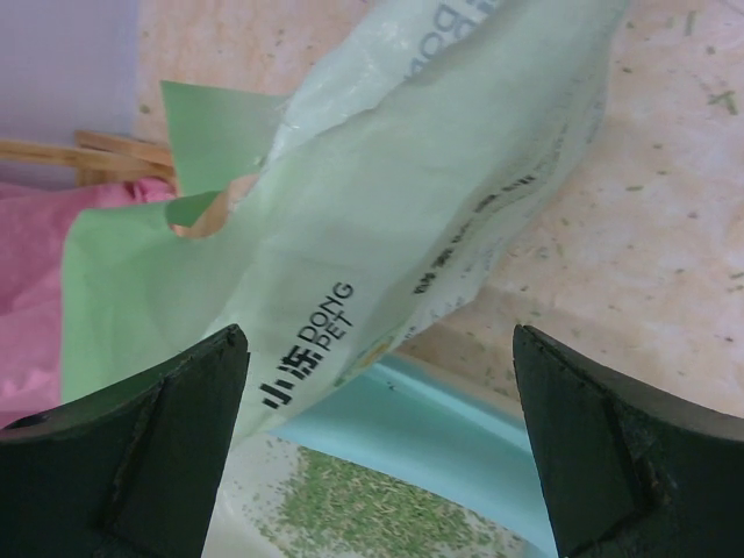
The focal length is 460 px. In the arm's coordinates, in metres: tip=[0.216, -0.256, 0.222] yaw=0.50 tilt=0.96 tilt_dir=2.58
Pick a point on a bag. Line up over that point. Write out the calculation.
Bag: at (433, 133)
Going straight down, the gripper lands at: (555, 287)
Error right in the image ≈ 0.015 m (measured in the arm's xy plane; from this camera angle, the point appears left of the landing spot)
Error up in the image ≈ 0.065 m
Image right, in the arm's axes = (cos(yaw), sin(yaw)) = (cos(0.50), sin(0.50)) = (0.878, 0.479)
Image up, in the arm's axes = (-sin(yaw), cos(yaw)) = (-0.479, 0.878)
Move = error right × image right + error up × image up = 0.015 × (0.878, 0.479) + 0.065 × (-0.479, 0.878) = (-0.018, 0.064) m
New position = tip + move = (0.216, -0.256) + (-0.018, 0.064) = (0.198, -0.192) m
Distance to move = √((-0.018)² + 0.064²) = 0.066 m
Already lined up (within 0.02 m)? 0.066 ≥ 0.02, so no
